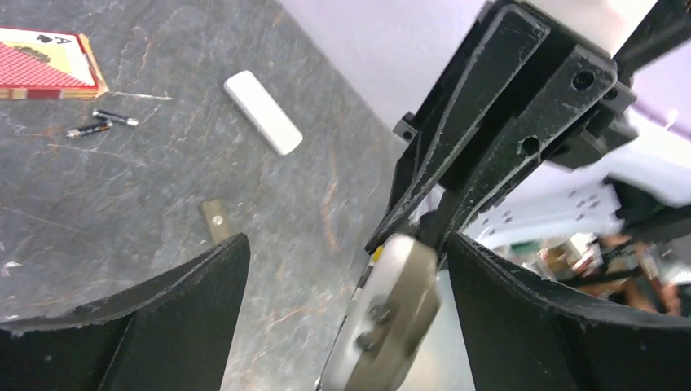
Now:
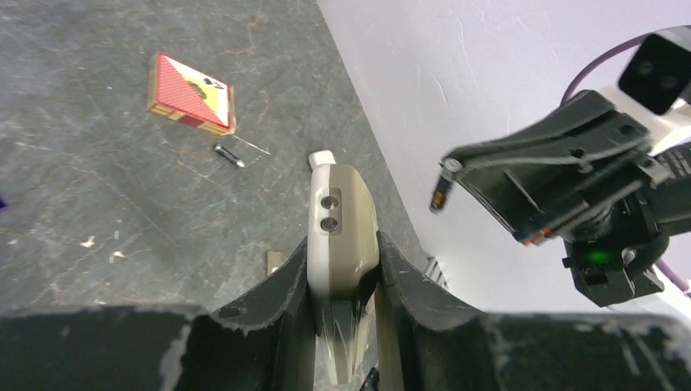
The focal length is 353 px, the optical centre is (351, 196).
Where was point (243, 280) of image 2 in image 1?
[181, 241]
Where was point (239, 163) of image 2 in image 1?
[131, 121]
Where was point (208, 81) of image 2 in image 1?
[44, 39]
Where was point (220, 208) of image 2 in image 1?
[126, 178]
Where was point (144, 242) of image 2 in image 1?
[40, 242]
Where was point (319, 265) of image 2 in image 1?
moved
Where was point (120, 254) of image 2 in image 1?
[14, 264]
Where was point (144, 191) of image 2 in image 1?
[17, 190]
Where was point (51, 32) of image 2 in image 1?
out of view
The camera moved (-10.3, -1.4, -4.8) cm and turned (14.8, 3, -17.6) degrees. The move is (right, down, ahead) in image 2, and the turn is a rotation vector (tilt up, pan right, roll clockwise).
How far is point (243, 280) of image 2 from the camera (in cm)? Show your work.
Same point in image 1: (181, 241)
Lens distortion: small
With the camera's turn undone = (181, 241) rotated by (-14.8, -3, 17.6) degrees = (128, 277)
Parallax in x = 128 − 243 = -115 px
Pixels from centre = 128 − 351 = -223 px
Depth = (focal length × move right − pixels from centre × move ahead) / parallax = (353 × (-10.3) − (-223) × (-4.8)) / (-115) = (-3635.9 − 1070.4) / (-115) = -4706.3 / (-115) = 40.9 cm
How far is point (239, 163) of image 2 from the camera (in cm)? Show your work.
Same point in image 1: (131, 121)
Lens distortion: small
With the camera's turn undone = (131, 121) rotated by (-14.8, -3, 17.6) degrees = (135, 146)
Parallax in x = 135 − 239 = -104 px
Pixels from centre = 135 − 351 = -216 px
Depth = (focal length × move right − pixels from centre × move ahead) / parallax = (353 × (-10.3) − (-216) × (-4.8)) / (-104) = (-3635.9 − 1036.8) / (-104) = -4672.7 / (-104) = 44.9 cm
